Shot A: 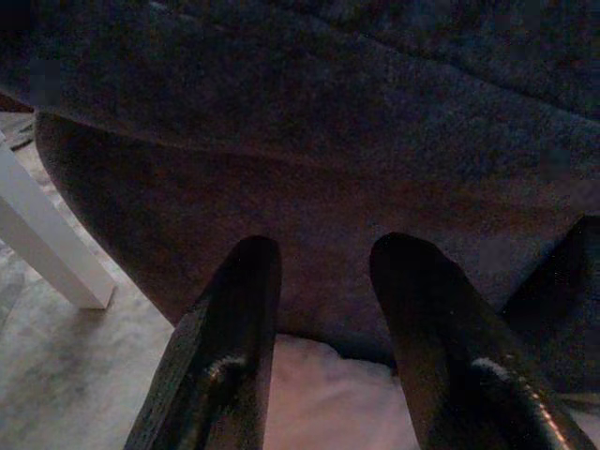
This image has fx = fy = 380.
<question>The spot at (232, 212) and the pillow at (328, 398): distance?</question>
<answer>~126 mm.</answer>
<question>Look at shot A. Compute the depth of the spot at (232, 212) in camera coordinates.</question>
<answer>~142 mm.</answer>
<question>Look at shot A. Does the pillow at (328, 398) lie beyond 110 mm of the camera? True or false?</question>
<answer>True.</answer>
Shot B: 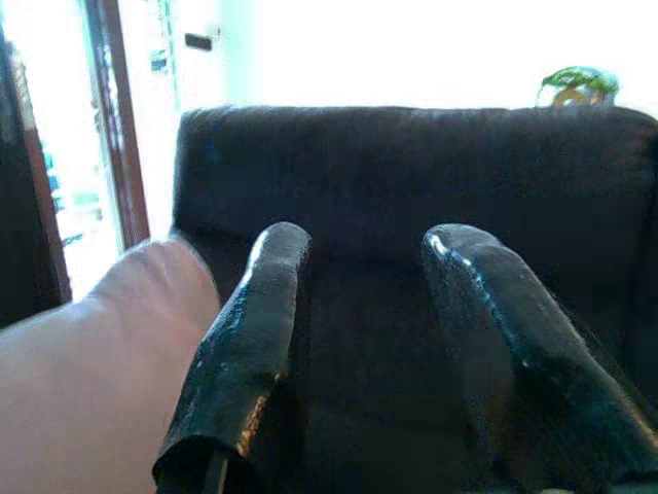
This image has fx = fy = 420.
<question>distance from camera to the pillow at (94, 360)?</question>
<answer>~330 mm.</answer>
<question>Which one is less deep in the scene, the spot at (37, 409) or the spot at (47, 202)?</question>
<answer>The spot at (37, 409).</answer>
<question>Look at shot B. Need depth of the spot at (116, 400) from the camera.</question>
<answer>~324 mm.</answer>
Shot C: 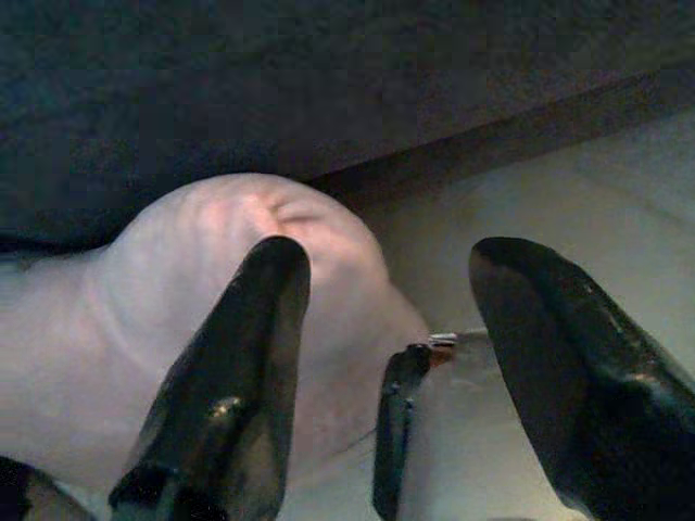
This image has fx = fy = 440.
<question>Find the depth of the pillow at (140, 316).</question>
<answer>~190 mm.</answer>
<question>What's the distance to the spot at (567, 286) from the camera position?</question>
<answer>~70 mm.</answer>
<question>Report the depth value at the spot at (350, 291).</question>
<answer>~195 mm.</answer>
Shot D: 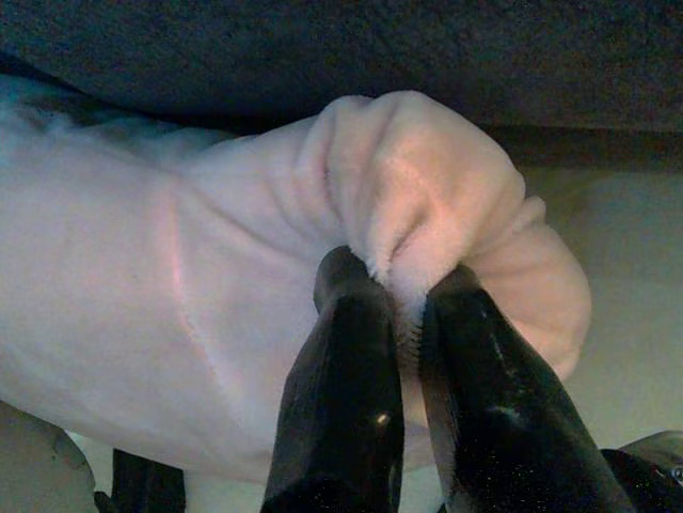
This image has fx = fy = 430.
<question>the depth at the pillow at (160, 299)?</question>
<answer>~127 mm.</answer>
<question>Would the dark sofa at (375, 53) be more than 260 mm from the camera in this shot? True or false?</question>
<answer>False.</answer>
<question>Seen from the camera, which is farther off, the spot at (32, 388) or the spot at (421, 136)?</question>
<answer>The spot at (32, 388).</answer>
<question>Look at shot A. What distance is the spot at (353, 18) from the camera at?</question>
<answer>~60 mm.</answer>
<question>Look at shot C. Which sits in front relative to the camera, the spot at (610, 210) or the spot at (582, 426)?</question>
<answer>The spot at (582, 426).</answer>
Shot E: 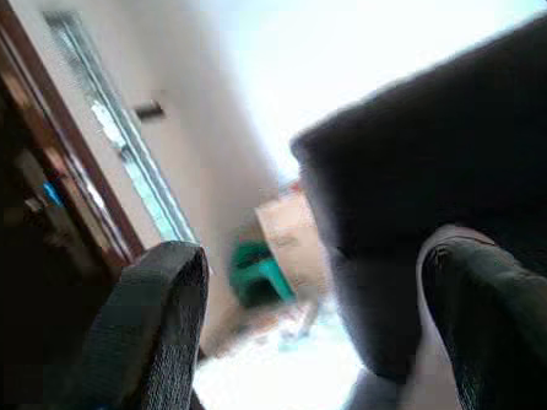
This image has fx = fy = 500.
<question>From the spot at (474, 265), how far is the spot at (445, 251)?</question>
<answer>~14 mm.</answer>
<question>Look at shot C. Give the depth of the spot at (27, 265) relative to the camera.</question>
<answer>~236 mm.</answer>
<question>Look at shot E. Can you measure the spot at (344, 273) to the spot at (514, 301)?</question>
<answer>~678 mm.</answer>
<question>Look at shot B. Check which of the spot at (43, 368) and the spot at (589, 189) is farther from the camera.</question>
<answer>The spot at (589, 189).</answer>
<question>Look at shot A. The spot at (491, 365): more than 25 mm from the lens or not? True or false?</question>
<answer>True.</answer>
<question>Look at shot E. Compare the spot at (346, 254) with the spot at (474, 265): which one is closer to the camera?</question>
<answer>The spot at (474, 265).</answer>
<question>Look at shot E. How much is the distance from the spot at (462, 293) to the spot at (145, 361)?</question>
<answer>~55 mm.</answer>
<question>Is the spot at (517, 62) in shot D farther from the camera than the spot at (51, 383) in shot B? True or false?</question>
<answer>False.</answer>
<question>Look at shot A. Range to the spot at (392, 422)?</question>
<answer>~209 mm.</answer>
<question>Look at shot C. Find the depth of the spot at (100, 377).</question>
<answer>~212 mm.</answer>
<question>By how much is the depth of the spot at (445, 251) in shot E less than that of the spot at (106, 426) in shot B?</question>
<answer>216 mm.</answer>
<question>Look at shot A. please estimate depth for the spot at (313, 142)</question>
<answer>~72 mm.</answer>
